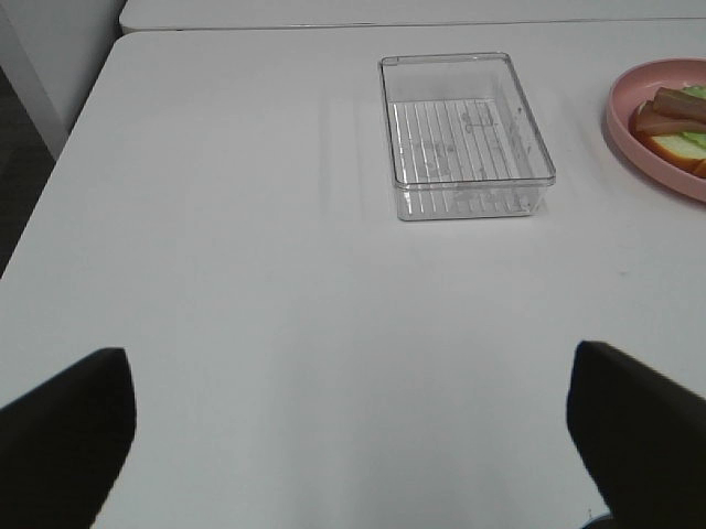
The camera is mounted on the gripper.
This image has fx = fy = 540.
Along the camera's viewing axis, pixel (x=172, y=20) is 70.6 cm out.
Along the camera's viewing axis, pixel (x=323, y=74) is 62.9 cm out.
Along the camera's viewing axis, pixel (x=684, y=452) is 8.5 cm out.
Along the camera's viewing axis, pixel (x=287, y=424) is 36.4 cm out.
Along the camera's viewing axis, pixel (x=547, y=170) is 45.8 cm out.
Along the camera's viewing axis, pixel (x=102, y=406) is 10.6 cm out.
